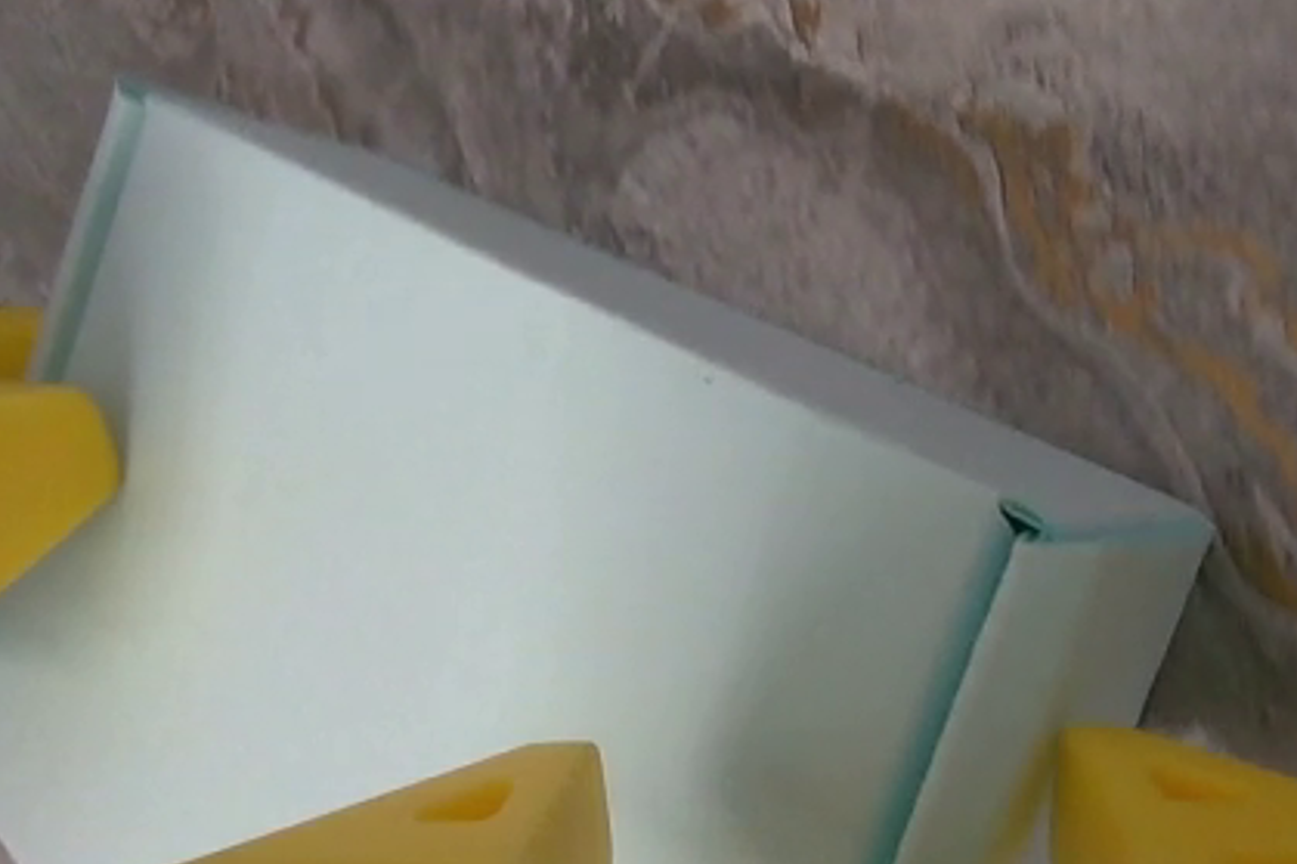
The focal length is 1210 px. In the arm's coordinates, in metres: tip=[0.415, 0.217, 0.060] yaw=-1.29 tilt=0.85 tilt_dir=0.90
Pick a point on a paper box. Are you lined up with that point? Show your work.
Paper box: at (478, 493)
Going straight down, the gripper lands at: (847, 785)
Error right in the picture ≈ -0.043 m
Error up in the picture ≈ 0.025 m
Picture right, in the arm's axes = (cos(yaw), sin(yaw)) = (cos(-1.29), sin(-1.29)) = (0.277, -0.961)
Picture up, in the arm's axes = (-sin(yaw), cos(yaw)) = (0.961, 0.277)
Move = error right * picture right + error up * picture up = -0.043 * (0.277, -0.961) + 0.025 * (0.961, 0.277) = (0.012, 0.048) m
Goal = tip + move = (0.415, 0.217) + (0.012, 0.048) = (0.427, 0.265) m
Length of the move = sqrt(0.012^2 + 0.048^2) = 0.049 m
Lined up (within 0.02 m)? 0.049 >= 0.02, so no
